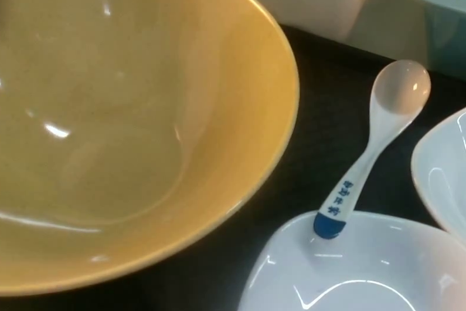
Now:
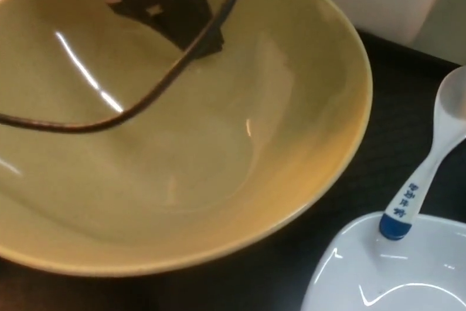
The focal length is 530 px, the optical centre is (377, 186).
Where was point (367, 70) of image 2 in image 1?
[293, 69]
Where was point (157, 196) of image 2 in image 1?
[84, 207]
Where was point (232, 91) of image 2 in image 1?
[160, 95]
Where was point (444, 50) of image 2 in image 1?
[379, 46]
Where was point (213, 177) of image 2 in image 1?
[144, 184]
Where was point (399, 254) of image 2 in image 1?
[335, 253]
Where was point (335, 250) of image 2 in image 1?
[269, 252]
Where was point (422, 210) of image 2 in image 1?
[356, 207]
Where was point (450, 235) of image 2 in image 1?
[385, 230]
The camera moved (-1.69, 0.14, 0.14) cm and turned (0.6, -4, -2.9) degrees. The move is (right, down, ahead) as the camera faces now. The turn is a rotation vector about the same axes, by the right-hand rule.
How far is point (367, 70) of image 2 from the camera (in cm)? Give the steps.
In image 1: (293, 69)
Lens distortion: small
With the camera's turn undone = (293, 69) rotated by (-0.6, 4, 2.9) degrees = (337, 73)
Shift in x = 337 - 367 = -30 px
Pixels from centre = 337 - 377 = -40 px
Depth = (focal length · move right - pixels from centre · move ahead) / shift = (530 · (-1.69) - (-40) · 0.14) / (-30) = (-895.7 - (-5.6)) / (-30) = -890.1 / (-30) = 29.7 cm
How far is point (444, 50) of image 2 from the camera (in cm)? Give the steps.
In image 1: (379, 46)
Lens distortion: small
With the camera's turn undone = (379, 46) rotated by (-0.6, 4, 2.9) degrees = (423, 53)
Shift in x = 423 - 444 = -21 px
Pixels from centre = 423 - 377 = 46 px
Depth = (focal length · move right - pixels from centre · move ahead) / shift = (530 · (-1.69) - 46 · 0.14) / (-21) = (-895.7 - 6.44) / (-21) = -902.14 / (-21) = 43.0 cm
